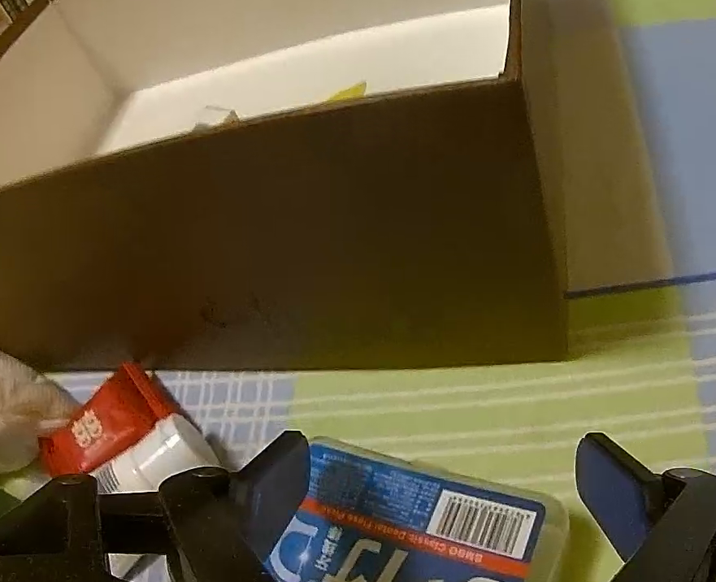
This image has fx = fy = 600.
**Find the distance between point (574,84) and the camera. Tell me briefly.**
Point (574,84) is at a depth of 0.277 meters.

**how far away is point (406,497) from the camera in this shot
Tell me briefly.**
Point (406,497) has a depth from the camera of 0.160 meters.

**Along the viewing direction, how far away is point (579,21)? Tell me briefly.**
The depth at point (579,21) is 0.308 meters.

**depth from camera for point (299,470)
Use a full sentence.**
Relative to the camera, point (299,470) sits at a depth of 0.127 meters.

